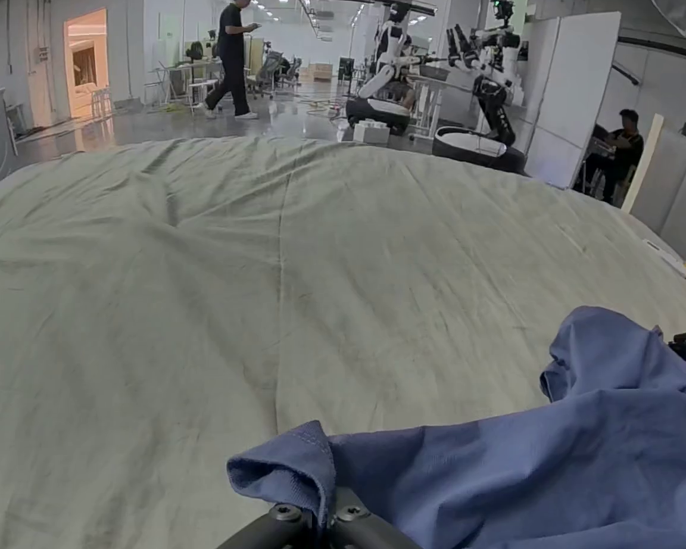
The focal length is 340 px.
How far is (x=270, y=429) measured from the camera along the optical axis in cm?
16.8

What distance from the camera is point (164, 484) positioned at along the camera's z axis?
0.425ft

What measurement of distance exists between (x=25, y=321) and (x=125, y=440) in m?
0.174

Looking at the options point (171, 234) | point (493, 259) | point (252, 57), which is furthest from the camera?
point (252, 57)

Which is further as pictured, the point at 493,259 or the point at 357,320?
the point at 493,259

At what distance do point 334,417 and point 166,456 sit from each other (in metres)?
0.098

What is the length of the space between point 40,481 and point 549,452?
269mm

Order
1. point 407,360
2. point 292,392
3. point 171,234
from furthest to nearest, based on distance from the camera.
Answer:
1. point 171,234
2. point 407,360
3. point 292,392

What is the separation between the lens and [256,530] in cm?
6.5

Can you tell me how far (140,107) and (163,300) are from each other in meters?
6.642

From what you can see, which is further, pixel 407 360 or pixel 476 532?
pixel 407 360

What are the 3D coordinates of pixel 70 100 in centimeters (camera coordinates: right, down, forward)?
(-498.0, -368.0, 461.0)

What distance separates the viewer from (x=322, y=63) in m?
5.649

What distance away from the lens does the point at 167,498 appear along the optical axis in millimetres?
124

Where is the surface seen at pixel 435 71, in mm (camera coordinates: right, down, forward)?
(1006, -2256, 3270)

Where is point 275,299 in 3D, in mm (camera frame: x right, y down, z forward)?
(-53, 19, 261)

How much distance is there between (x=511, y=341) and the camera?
26.2 centimetres

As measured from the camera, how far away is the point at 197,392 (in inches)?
7.10

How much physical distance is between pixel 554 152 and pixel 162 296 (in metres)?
3.251

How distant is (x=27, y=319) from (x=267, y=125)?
13.110ft

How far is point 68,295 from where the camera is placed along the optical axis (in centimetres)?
23.8

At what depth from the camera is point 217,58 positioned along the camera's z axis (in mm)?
4702

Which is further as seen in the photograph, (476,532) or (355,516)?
(476,532)
